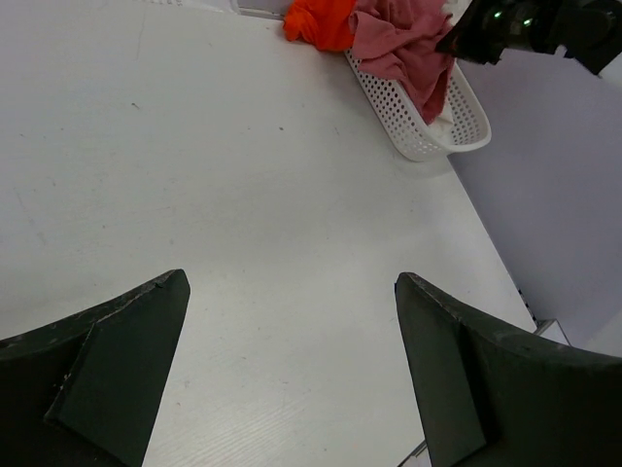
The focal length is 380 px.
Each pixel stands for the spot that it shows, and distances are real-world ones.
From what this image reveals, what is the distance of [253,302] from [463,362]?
0.378 metres

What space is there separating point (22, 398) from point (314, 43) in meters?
0.736

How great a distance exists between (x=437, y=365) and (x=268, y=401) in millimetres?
352

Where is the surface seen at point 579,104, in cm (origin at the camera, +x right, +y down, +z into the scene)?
(48.2, -23.1, 65.9)

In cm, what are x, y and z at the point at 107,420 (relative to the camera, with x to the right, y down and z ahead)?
(-4.8, 4.5, 9.2)

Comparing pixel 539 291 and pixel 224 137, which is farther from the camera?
pixel 539 291

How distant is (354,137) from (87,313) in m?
0.611

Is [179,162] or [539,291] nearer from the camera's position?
[179,162]

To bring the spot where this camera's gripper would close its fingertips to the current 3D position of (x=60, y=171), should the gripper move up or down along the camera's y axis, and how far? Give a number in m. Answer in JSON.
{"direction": "up", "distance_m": 0.084}

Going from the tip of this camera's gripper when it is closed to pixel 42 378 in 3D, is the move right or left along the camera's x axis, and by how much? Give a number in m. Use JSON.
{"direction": "left", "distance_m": 0.042}

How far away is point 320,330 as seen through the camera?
0.483 m

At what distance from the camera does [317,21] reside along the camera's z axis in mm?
674

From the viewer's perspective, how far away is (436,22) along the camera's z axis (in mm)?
647

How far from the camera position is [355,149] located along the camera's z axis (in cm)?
64.9

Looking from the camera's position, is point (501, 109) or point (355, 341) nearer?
point (355, 341)

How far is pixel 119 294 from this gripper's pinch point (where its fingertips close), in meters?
0.293

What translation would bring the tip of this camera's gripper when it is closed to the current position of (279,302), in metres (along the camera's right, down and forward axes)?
(-0.024, 0.063, 0.318)

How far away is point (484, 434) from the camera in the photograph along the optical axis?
77 millimetres

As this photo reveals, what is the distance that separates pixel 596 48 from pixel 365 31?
0.323 meters

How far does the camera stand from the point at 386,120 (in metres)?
0.691

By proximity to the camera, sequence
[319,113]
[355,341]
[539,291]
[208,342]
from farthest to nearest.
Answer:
[539,291], [319,113], [355,341], [208,342]

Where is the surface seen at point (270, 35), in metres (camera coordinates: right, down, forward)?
(-0.056, -0.343, 0.646)

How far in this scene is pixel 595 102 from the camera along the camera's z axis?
643 millimetres

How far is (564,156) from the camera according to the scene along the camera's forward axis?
0.693 metres

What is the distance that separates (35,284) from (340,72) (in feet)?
1.954

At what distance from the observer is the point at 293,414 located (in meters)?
0.424

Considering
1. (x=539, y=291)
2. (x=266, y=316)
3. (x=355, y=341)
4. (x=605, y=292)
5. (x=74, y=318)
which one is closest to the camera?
(x=74, y=318)
